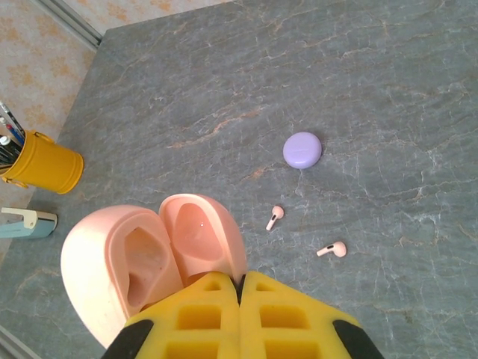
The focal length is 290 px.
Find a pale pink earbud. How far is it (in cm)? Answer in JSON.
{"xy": [339, 248], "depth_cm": 31.8}
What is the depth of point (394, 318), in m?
0.284
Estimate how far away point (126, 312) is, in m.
0.072
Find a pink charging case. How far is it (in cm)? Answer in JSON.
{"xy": [128, 257], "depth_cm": 7.9}
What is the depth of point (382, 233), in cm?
31.4
